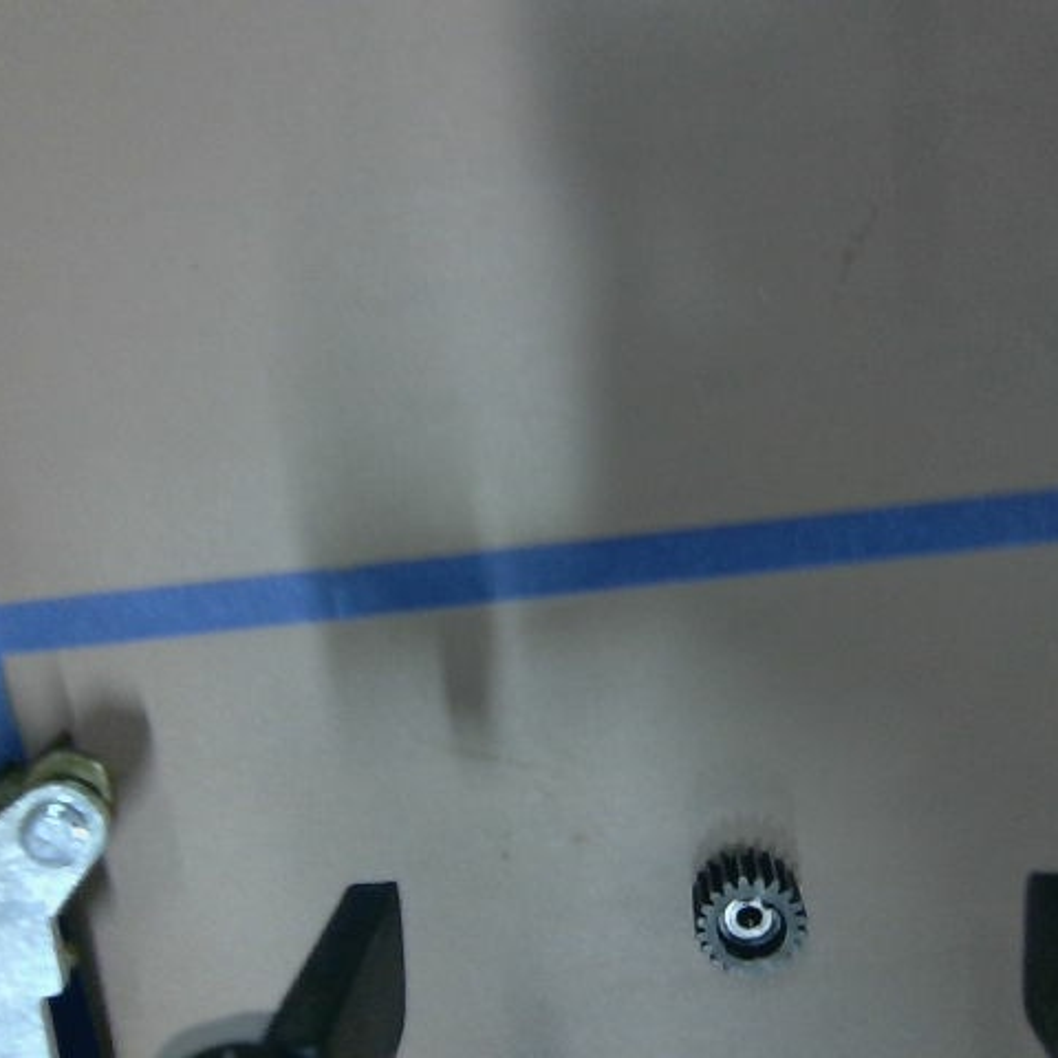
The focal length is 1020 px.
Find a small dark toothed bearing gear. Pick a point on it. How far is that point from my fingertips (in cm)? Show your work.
Where the fingertips would meet: at (706, 899), depth ≈ 16.0 cm
Small dark toothed bearing gear: at (750, 915), depth ≈ 19.9 cm
Ahead = object depth − fingertip depth = 19.9 − 16.0 = 3.9 cm
Right of the fingertips ≈ 1.1 cm
Down from the fingertips ≈ 1.7 cm
Distance = √(ahead² + right² + down²) = √(3.9² + 1.1² + 1.7²) = 4.4 cm
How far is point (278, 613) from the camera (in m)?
0.192
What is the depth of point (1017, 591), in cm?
19.2
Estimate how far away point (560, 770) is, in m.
0.199
